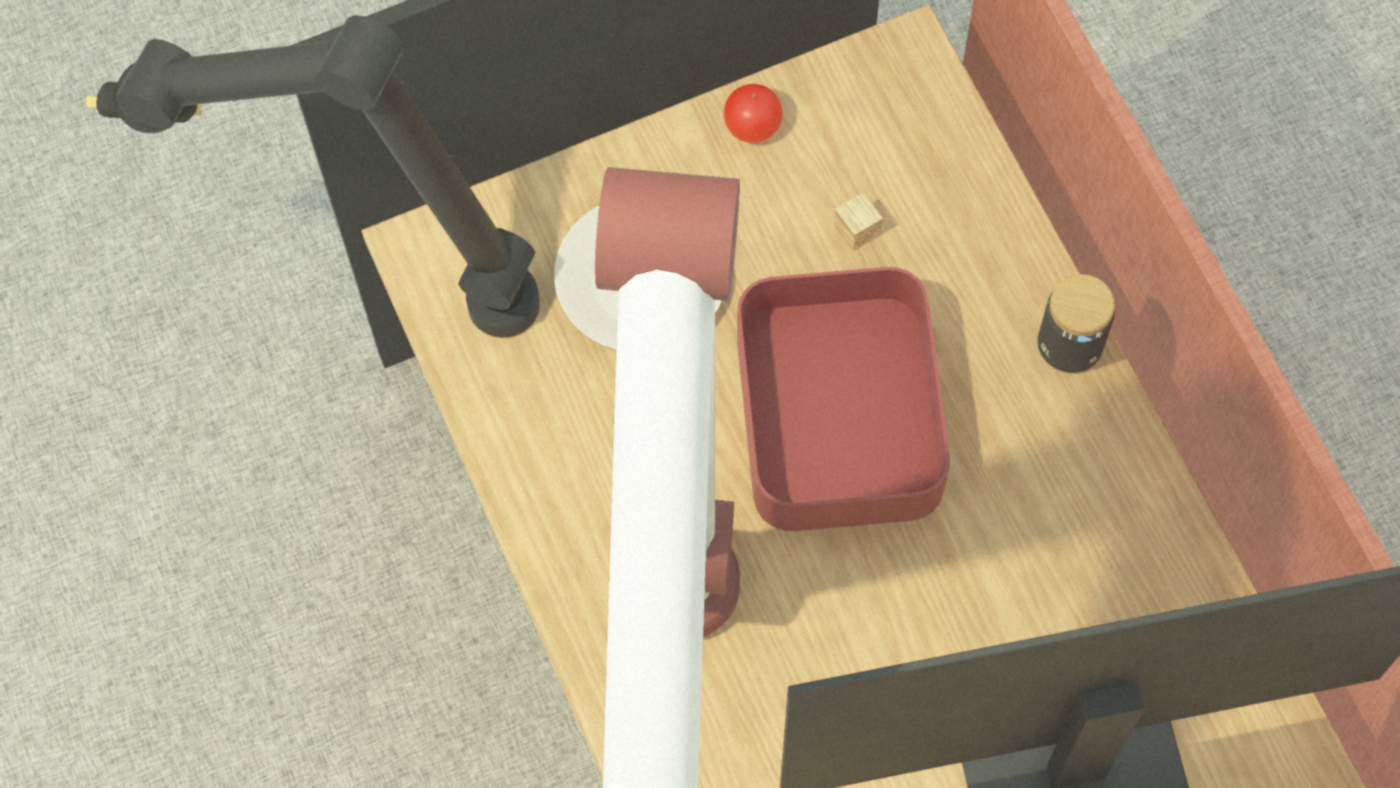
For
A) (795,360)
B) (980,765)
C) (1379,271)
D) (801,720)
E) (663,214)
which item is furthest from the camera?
(1379,271)

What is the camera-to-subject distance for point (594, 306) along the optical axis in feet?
9.218

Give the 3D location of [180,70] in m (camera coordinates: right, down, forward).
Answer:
(-0.504, -0.314, 2.481)

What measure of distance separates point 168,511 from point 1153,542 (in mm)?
1404

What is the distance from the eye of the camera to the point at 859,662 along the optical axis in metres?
2.660

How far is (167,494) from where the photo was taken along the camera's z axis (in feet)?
11.325

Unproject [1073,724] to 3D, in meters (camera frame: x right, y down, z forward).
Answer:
(0.353, 0.312, 2.416)

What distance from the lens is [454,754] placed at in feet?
10.865

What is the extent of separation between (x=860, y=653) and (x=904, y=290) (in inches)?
15.94

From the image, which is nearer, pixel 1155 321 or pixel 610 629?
pixel 610 629

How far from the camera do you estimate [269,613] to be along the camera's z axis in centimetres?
338.7

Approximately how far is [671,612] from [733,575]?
73.9 cm

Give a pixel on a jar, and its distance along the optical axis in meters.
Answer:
(1076,323), 2.682 meters

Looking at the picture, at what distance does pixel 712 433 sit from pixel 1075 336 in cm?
57.3

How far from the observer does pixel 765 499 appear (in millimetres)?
2658

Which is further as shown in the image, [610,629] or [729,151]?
[729,151]

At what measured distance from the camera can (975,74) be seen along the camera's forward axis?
3131 millimetres

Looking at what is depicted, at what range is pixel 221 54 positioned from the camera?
8.105ft
